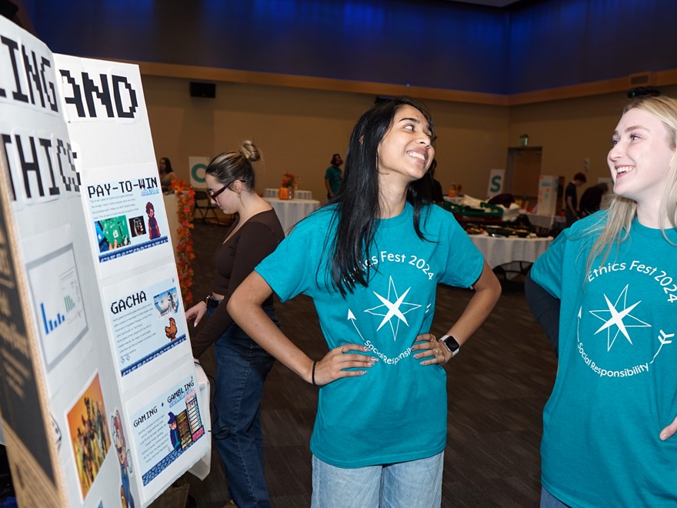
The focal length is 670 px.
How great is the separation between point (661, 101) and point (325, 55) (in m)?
15.8

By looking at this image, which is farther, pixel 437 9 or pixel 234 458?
pixel 437 9

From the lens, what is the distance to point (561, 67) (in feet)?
52.9

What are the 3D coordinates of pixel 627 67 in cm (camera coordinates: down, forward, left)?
(-396, 1413, -614)

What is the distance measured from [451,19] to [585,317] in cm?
1722

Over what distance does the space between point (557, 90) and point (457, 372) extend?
12.2m

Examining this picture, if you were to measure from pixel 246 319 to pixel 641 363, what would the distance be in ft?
3.33

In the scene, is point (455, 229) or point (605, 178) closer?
point (455, 229)

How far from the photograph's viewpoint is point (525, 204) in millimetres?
15249

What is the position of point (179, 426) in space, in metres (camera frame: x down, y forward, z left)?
(0.45, 1.75, 0.41)

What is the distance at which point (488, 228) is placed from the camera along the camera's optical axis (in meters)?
9.23

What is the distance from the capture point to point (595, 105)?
48.7ft

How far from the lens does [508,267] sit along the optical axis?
10347 mm

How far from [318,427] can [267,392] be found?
2866 millimetres

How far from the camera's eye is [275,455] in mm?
3669

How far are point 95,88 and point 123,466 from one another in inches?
32.8

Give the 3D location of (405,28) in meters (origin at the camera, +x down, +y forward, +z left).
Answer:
(-5.74, 17.07, -1.72)

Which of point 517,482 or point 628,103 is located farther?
point 517,482

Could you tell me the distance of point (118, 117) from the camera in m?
1.62

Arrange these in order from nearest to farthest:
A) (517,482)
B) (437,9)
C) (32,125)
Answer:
(32,125), (517,482), (437,9)

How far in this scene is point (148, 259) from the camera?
167 cm

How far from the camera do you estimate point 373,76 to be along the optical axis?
55.6 ft

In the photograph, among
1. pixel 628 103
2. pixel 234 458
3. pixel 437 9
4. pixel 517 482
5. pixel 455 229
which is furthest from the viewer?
pixel 437 9
